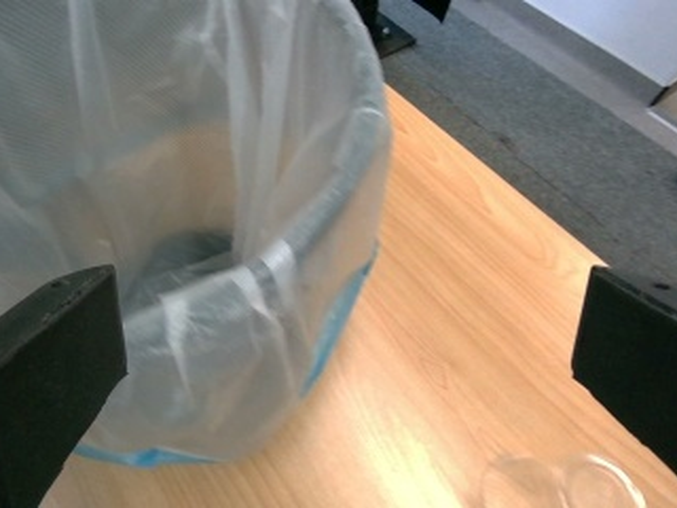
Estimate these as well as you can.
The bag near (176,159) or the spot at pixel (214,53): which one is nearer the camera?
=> Comparing the bag near (176,159) and the spot at pixel (214,53), the smaller distance from the camera belongs to the spot at pixel (214,53).
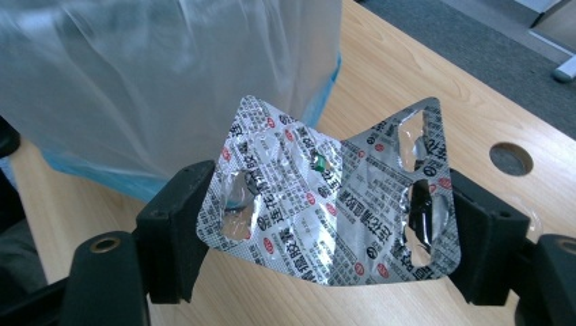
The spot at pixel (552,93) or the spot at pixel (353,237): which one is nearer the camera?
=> Comparing the spot at pixel (552,93) and the spot at pixel (353,237), the smaller distance from the camera belongs to the spot at pixel (353,237).
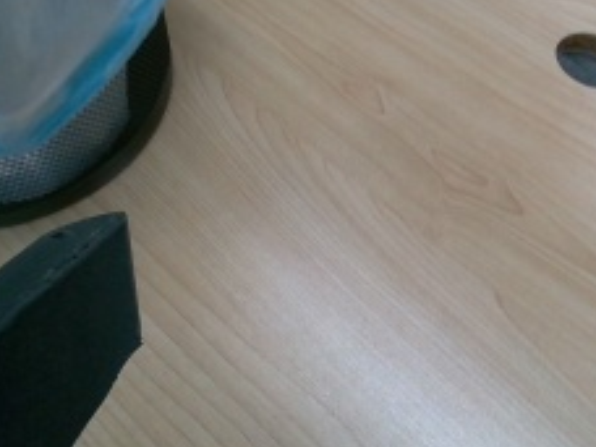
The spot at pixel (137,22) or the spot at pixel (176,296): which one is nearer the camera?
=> Comparing the spot at pixel (137,22) and the spot at pixel (176,296), the smaller distance from the camera belongs to the spot at pixel (137,22).
